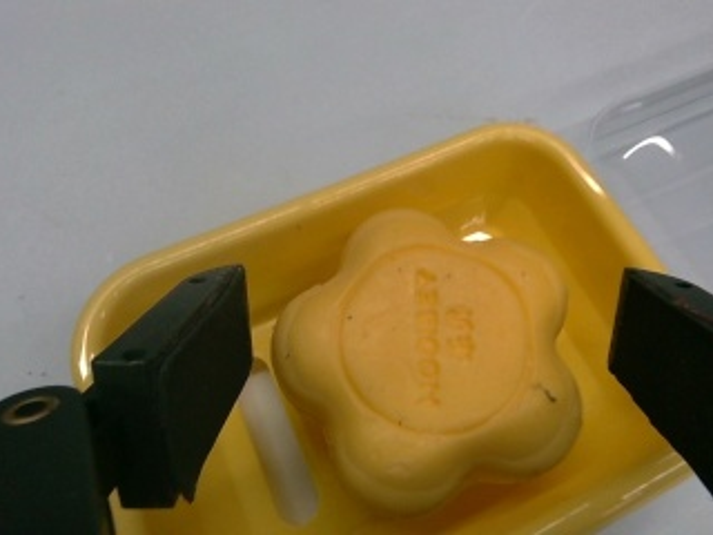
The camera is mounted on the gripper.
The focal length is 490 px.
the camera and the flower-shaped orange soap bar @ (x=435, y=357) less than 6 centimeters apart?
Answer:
No.
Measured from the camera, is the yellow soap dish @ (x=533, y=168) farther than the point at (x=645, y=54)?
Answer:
No.
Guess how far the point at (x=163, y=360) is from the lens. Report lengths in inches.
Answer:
Approximately 2.6 inches.
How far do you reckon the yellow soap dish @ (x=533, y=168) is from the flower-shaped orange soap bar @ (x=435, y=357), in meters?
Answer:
Approximately 0.065 meters.
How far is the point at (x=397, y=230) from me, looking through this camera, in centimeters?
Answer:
Approximately 10.4 centimeters.
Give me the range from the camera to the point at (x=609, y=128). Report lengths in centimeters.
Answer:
Approximately 16.7 centimeters.
